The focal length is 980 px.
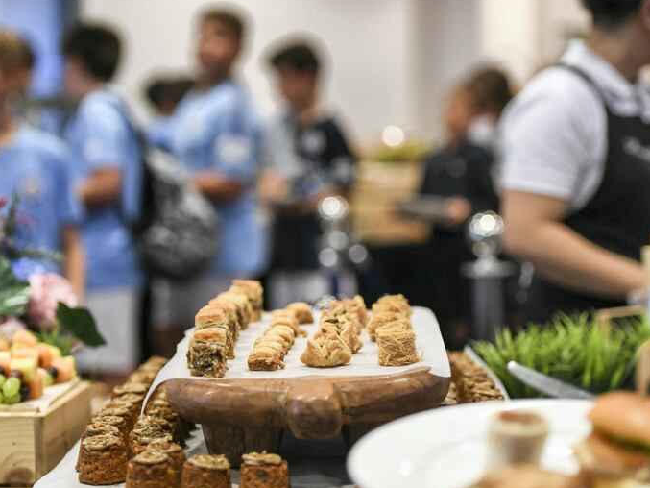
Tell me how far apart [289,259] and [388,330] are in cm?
380

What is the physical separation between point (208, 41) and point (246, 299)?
3.09 m

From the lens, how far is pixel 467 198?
16.4 feet

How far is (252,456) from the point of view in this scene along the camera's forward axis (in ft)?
3.73

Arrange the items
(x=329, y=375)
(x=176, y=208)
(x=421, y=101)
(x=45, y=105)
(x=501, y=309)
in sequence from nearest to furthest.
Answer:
(x=329, y=375), (x=176, y=208), (x=501, y=309), (x=45, y=105), (x=421, y=101)

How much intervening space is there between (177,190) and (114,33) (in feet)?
2.35

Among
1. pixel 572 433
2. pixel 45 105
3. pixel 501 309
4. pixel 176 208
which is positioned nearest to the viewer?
pixel 572 433

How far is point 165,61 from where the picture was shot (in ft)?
22.2

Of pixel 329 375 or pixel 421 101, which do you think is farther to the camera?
pixel 421 101

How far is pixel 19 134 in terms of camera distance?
2.80 metres

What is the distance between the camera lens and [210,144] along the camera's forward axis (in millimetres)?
4348

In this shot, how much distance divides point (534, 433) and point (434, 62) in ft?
24.3

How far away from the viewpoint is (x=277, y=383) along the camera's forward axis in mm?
1138

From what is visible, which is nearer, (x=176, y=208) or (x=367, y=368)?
(x=367, y=368)

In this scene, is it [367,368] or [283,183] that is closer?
[367,368]

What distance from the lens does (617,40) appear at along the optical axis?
2.29 metres

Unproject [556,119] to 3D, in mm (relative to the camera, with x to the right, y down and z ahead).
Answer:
(522, -281, 2221)

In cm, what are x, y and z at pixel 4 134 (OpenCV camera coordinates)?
(-91, -31, 277)

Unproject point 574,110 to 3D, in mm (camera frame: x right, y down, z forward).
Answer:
(565, -301, 2228)

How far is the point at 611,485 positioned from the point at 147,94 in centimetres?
511

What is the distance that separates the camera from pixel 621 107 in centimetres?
230

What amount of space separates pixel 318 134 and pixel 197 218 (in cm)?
113

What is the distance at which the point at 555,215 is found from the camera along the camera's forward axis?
225cm
